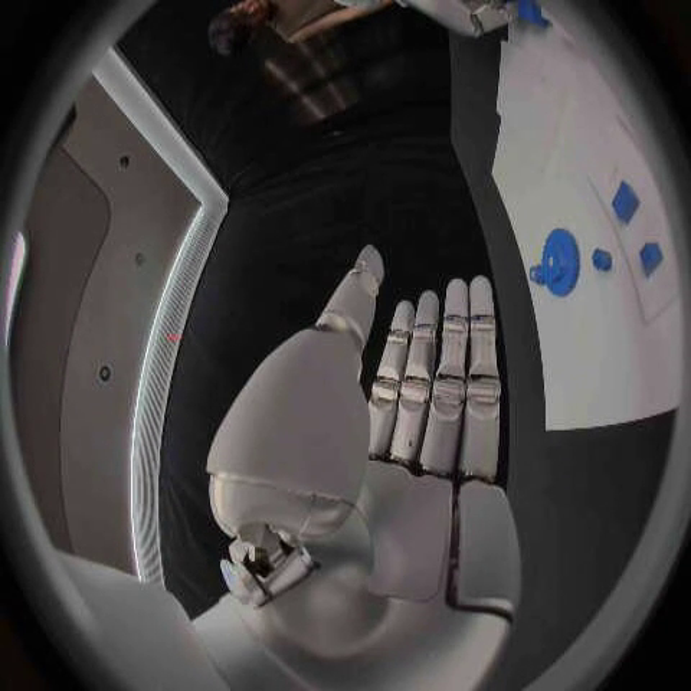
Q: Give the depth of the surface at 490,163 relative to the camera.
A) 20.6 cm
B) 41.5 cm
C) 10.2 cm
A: A) 20.6 cm
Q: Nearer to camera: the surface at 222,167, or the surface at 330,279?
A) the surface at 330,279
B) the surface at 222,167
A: A) the surface at 330,279
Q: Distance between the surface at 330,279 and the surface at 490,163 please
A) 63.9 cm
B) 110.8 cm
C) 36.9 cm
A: A) 63.9 cm
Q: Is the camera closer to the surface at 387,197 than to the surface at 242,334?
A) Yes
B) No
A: A) Yes
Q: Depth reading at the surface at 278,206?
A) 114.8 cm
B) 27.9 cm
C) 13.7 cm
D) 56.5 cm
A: A) 114.8 cm
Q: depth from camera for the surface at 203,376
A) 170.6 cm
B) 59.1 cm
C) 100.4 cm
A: C) 100.4 cm
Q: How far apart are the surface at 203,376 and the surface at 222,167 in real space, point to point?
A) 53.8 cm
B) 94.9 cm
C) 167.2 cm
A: C) 167.2 cm
